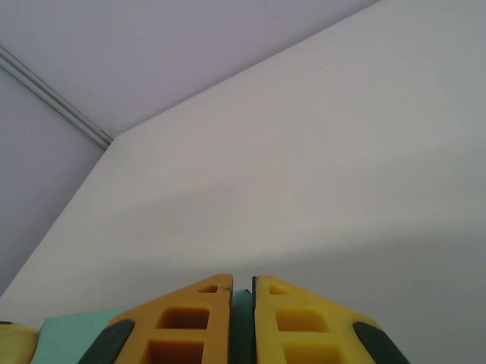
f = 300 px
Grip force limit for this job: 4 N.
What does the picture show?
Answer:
Yellow gripper fingers in front of a mostly bare white surface with pale walls behind it and a teal-green object partly in view at the bottom left.
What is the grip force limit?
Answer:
4 N
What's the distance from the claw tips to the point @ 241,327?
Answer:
Looks like 1.8cm.
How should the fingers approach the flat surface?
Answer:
Slowly, without scraping it.
